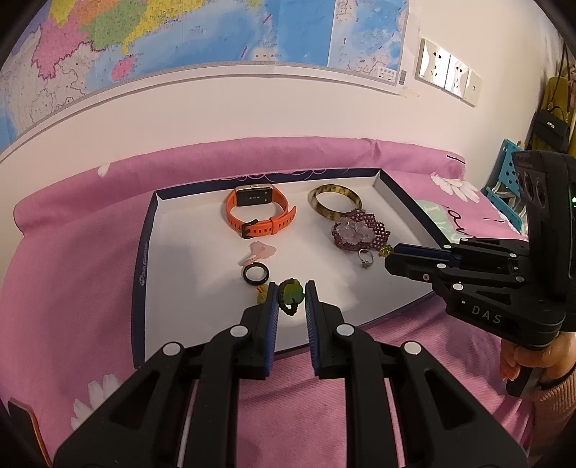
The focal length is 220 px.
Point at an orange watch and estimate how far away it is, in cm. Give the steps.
Pixel: (262, 194)
Edge pixels: (225, 215), (288, 205)
Span in pixels = √((288 - 225)² + (215 - 205)²) = 64 px
True span ≈ 6.7 cm
Depth = focal length × true span / span in pixels = 220 × 6.7 / 64 = 23.0 cm
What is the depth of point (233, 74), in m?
0.22
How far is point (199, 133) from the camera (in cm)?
26.3
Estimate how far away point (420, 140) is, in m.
0.38
